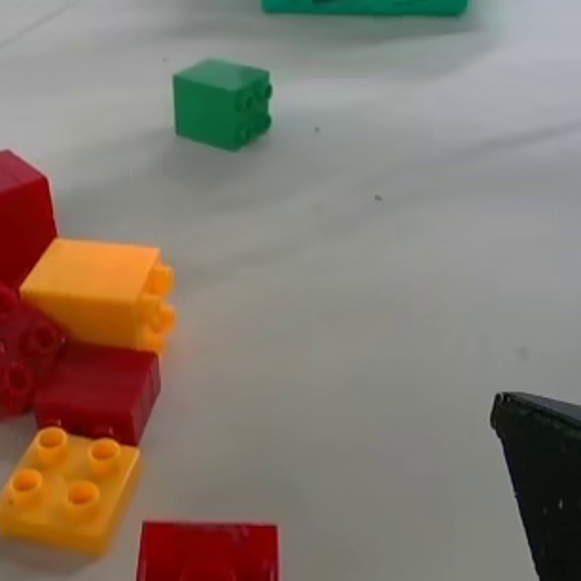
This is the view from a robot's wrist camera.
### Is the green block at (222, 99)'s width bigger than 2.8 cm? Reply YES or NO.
YES

